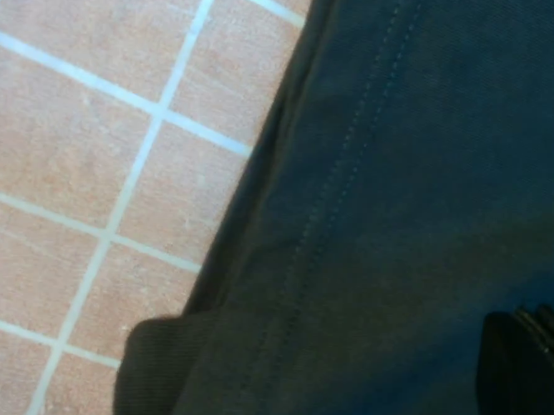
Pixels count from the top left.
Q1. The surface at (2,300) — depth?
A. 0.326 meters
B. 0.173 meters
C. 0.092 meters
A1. B

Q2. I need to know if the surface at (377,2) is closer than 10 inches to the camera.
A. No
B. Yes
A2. B

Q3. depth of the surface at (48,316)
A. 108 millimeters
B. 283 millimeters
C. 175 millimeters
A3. C

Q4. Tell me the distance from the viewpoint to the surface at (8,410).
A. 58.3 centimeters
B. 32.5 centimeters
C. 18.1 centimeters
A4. C

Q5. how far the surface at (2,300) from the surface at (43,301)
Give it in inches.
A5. 0.5 inches

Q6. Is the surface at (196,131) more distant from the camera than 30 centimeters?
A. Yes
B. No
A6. B

